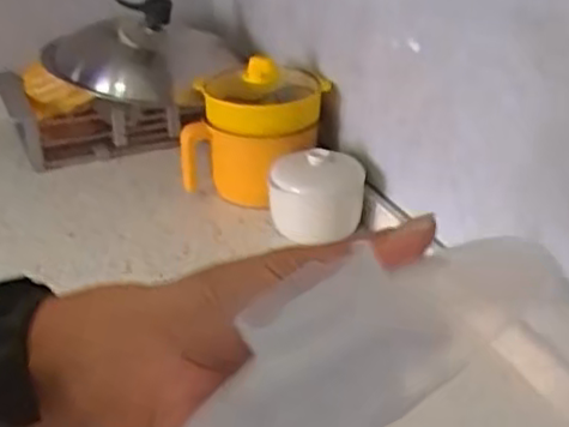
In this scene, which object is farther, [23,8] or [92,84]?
[23,8]

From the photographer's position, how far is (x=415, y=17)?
972 mm

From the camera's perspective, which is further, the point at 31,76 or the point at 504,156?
the point at 31,76

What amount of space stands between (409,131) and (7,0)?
681mm

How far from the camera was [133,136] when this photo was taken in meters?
1.24

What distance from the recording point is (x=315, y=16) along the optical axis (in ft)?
3.59

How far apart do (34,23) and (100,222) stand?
37.8cm

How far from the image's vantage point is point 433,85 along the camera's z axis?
1.04 metres

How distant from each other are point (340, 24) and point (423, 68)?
128mm

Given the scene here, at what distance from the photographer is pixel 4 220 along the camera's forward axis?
1116 mm

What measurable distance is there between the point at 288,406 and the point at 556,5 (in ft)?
1.97

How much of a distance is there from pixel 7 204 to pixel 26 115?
0.14 m

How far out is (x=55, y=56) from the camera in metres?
1.20

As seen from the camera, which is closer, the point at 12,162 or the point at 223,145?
the point at 223,145

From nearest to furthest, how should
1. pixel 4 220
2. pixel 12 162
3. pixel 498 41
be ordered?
pixel 498 41, pixel 4 220, pixel 12 162

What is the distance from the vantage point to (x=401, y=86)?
1.08 meters

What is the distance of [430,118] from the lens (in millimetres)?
1078

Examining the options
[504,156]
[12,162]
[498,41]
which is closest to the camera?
[498,41]

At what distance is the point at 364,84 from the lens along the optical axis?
1.13 meters

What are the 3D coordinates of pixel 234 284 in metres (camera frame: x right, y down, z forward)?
(-0.020, 0.029, 0.320)

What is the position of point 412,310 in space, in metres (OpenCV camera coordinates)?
(0.043, 0.032, 0.268)

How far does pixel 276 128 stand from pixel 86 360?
29.88 inches

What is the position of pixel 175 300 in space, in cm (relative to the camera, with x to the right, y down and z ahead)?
(-4.4, 3.5, 32.7)
